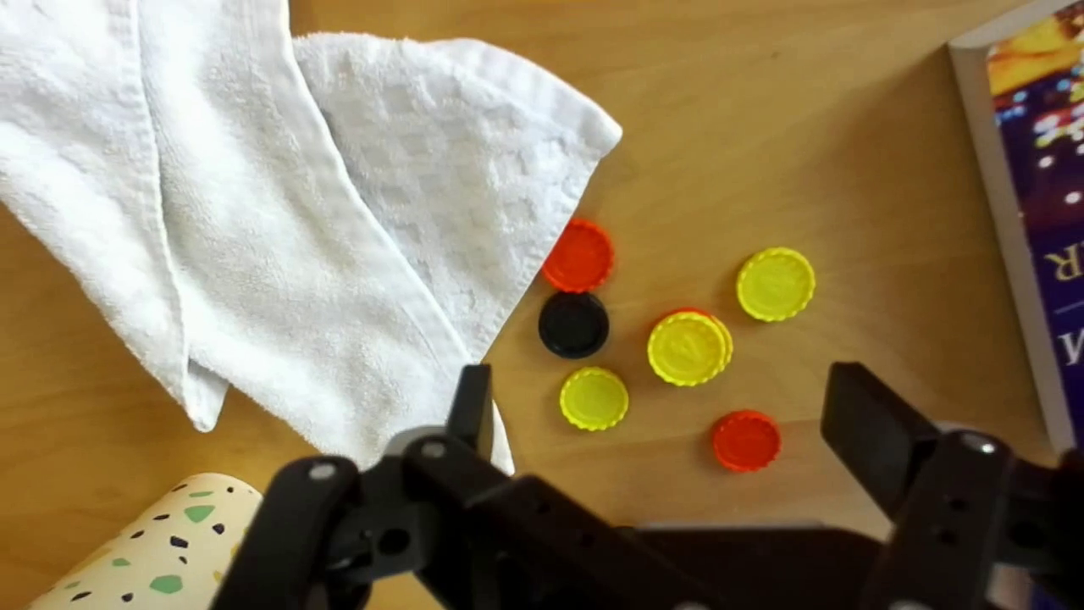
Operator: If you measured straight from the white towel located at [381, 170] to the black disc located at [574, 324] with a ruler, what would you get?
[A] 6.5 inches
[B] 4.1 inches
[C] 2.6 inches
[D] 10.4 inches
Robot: B
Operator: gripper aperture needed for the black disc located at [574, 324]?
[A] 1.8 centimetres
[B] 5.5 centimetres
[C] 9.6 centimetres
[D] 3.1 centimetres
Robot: D
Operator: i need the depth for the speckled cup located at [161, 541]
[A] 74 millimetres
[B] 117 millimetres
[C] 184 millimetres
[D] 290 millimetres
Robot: D
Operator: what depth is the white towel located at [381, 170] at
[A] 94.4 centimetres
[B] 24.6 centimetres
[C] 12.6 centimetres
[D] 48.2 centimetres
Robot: B
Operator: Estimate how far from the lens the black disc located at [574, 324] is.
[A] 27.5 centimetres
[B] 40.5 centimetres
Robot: A
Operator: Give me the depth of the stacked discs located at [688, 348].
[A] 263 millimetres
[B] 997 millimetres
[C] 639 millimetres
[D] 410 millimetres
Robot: A
